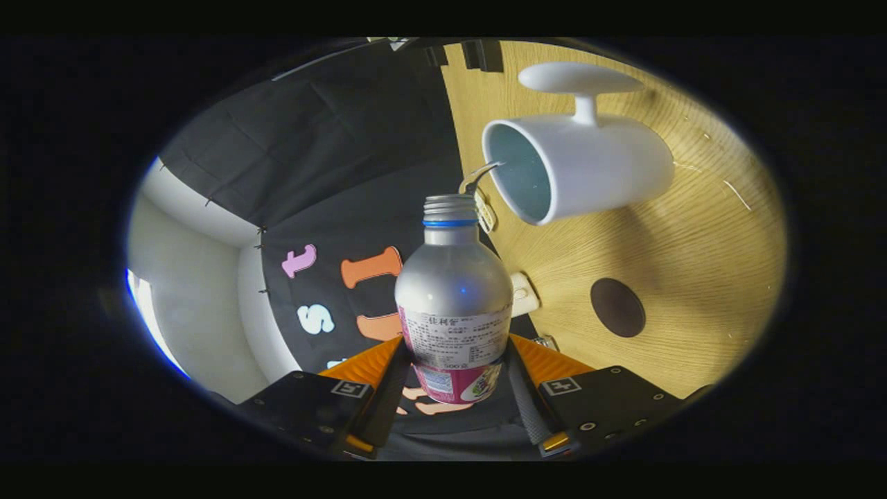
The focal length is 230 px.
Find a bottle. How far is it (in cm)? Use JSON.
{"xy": [454, 292], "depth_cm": 9.5}
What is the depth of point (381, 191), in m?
0.792
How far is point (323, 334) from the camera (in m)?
0.805
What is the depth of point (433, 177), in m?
0.792
